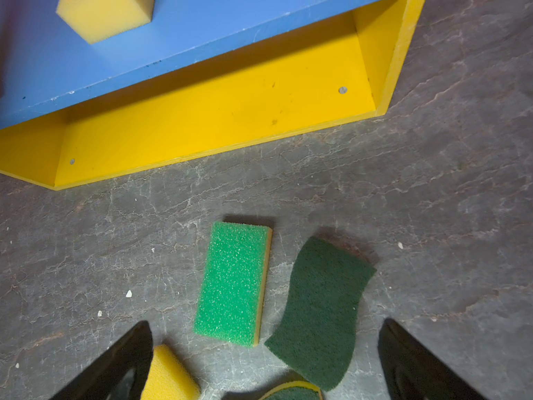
Q1. Which side of the yellow sponge at <167, 385> would you tap to send it toward the middle of the picture, left or right?
A1. Left.

Q2. Moving sideways, through which edge could the yellow sponge at <167, 385> leave the frame only after the longer trip: right or left?
A2. Right.

